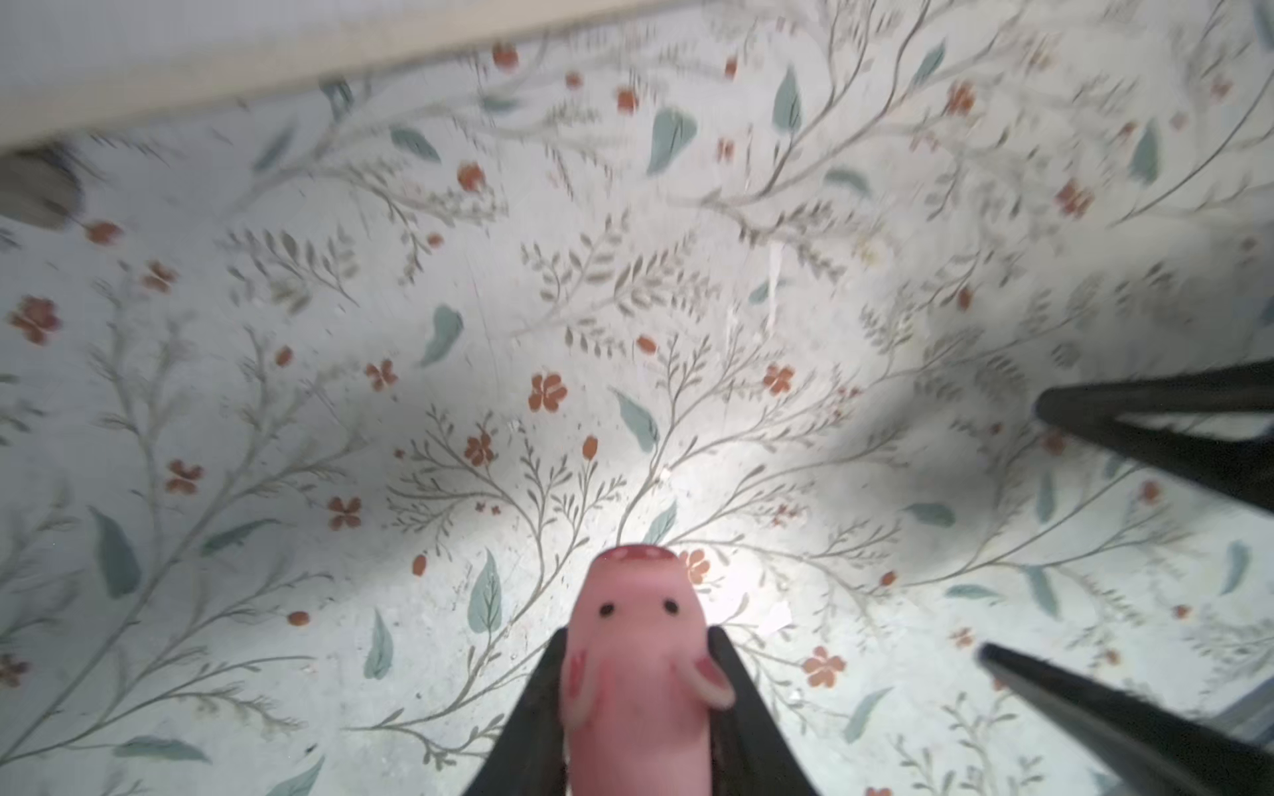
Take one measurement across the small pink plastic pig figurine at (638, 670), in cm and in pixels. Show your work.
Physical size: about 2.7 cm
Edges: (563, 670), (721, 670)
Size in the image = 721 - 563 = 158 px
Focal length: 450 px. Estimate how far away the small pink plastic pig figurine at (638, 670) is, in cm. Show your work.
Depth = focal length * physical size / size in the image = 450 * 2.7 / 158 = 7.7 cm
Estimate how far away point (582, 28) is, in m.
0.202
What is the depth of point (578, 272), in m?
0.198
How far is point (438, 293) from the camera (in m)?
0.191
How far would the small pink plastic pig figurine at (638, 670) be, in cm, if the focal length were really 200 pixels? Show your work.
Depth = focal length * physical size / size in the image = 200 * 2.7 / 158 = 3.4 cm
